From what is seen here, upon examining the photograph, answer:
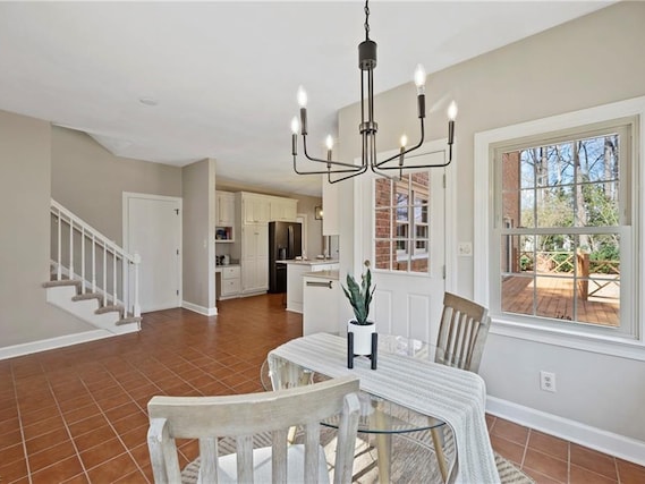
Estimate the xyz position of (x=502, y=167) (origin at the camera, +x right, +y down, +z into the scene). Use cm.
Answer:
(127, -52, 224)

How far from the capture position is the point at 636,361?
174 centimetres

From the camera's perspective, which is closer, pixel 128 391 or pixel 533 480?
pixel 533 480

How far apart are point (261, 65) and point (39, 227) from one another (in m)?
3.02

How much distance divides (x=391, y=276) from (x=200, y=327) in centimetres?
296

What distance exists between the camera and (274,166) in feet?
18.3

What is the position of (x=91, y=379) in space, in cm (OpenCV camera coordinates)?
(-203, 120, 283)

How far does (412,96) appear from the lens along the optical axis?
8.60ft

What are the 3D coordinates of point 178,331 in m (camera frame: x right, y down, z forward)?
(-1.90, 1.18, 4.24)

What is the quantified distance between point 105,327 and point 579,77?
510 centimetres

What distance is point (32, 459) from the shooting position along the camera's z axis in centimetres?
181

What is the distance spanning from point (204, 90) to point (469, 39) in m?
2.11

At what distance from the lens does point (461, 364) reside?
1.53 metres

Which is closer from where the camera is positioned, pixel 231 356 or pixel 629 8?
pixel 629 8

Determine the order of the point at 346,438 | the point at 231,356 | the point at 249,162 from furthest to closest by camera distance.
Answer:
the point at 249,162 > the point at 231,356 > the point at 346,438

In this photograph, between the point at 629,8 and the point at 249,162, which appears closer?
the point at 629,8

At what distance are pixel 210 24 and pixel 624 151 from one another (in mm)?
2516

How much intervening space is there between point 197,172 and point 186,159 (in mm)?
268

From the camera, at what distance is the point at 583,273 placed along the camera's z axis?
6.41 ft

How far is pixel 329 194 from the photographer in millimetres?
3884

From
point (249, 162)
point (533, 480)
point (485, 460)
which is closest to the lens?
point (485, 460)

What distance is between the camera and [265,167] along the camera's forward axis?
5666mm

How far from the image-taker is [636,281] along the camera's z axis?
68.8 inches
